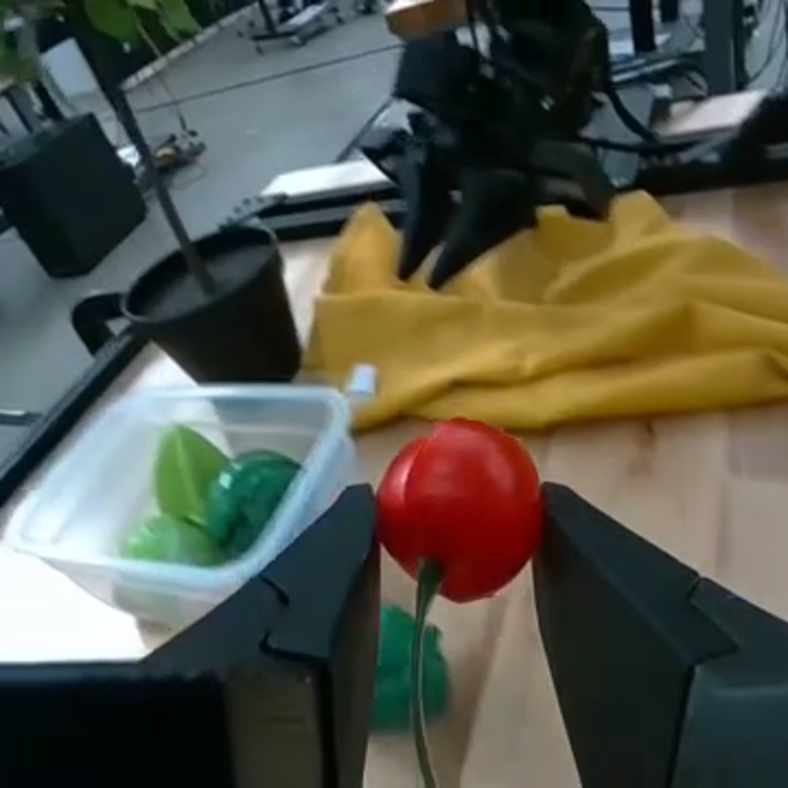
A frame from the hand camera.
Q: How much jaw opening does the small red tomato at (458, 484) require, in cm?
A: 2.2 centimetres or so.
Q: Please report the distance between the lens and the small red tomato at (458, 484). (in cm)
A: 9.3 centimetres, roughly.
